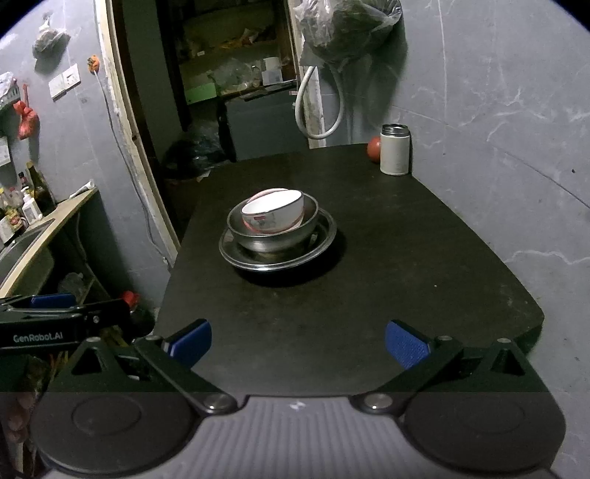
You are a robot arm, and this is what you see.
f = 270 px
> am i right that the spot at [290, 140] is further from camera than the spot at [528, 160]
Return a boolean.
true
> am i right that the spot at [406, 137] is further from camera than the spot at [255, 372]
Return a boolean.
true
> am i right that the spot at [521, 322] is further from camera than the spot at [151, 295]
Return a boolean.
false
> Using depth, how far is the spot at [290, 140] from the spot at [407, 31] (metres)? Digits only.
0.974
